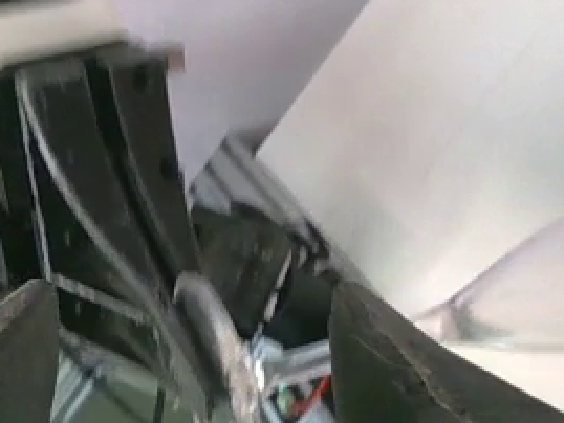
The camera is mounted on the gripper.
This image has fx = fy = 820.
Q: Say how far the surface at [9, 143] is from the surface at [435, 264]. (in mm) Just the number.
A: 386
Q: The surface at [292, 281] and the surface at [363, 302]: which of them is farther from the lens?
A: surface at [292, 281]
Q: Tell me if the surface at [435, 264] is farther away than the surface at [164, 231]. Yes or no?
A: Yes.
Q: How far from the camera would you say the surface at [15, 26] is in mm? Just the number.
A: 266
